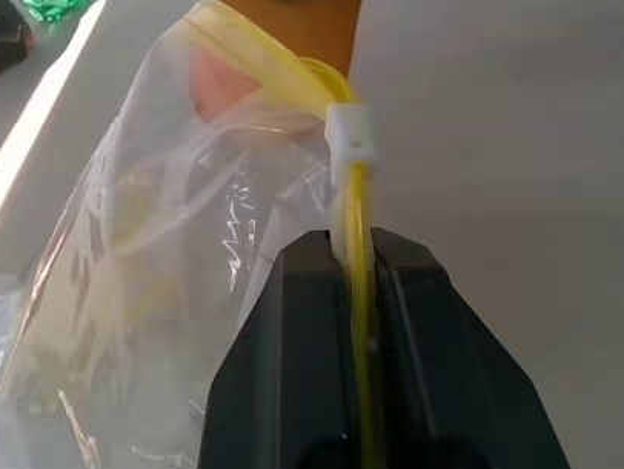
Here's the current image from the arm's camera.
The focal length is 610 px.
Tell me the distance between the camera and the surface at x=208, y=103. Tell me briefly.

About 14.3 cm from the camera.

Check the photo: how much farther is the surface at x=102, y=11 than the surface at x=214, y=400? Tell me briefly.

Just about 42.3 cm.

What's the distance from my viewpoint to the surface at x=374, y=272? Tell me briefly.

Looks like 8.1 cm.

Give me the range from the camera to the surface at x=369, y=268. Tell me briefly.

Somewhere near 8.2 cm.

